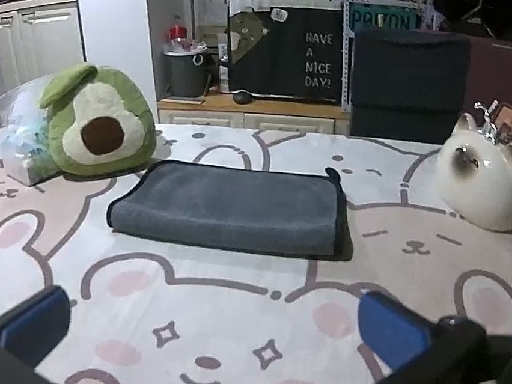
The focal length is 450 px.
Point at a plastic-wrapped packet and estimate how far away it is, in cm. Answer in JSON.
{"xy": [27, 160], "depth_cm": 67.8}
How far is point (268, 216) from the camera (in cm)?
56.9
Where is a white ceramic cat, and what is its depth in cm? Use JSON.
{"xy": [487, 181], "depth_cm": 50.4}
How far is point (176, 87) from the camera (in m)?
2.49
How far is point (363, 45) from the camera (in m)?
1.23
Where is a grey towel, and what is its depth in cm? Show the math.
Location: (283, 214)
Opposite edges: (113, 202), (345, 214)
Apparent size = sqrt((345 - 113)^2 + (214 - 202)^2) = 232 px
Physical size ≈ 30.4 cm
Distance = focal length * physical size / apparent size = 450 * 30.4 / 232 = 59.0 cm
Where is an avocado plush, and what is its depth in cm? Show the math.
Location: (100, 116)
Opposite edges: (86, 63), (109, 174)
Apparent size = sqrt((109 - 86)^2 + (174 - 63)^2) = 113 px
Physical size ≈ 18.5 cm
Distance = focal length * physical size / apparent size = 450 * 18.5 / 113 = 73.7 cm
